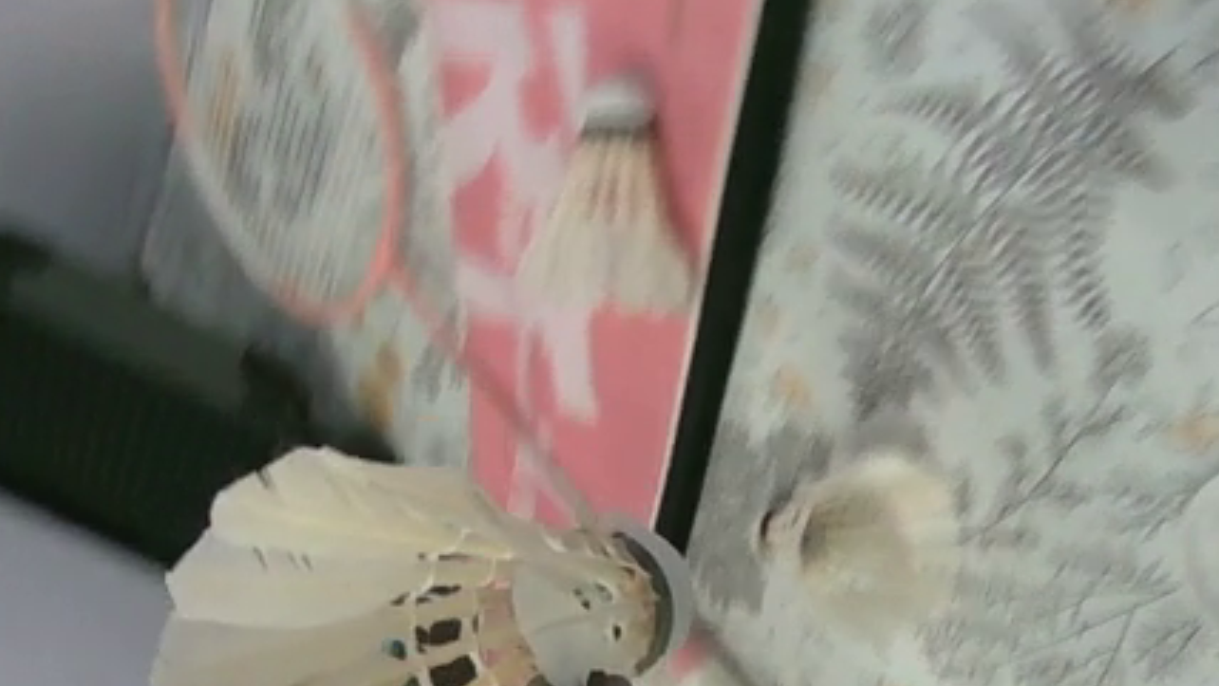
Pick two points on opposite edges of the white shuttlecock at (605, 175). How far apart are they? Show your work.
True size ≈ 8.5 cm
Edges: (605, 83), (605, 305)
Apparent size = 305 − 83 = 222 px
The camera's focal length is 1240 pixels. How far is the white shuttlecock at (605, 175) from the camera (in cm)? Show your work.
Distance = focal length × true size / apparent size = 1240 × 8.5 / 222 = 47.5 cm
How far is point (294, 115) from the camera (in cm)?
67.3
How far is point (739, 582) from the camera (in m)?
0.53
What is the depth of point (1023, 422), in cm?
38.8
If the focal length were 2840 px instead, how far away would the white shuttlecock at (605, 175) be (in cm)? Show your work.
Distance = focal length × true size / apparent size = 2840 × 8.5 / 222 = 108.7 cm
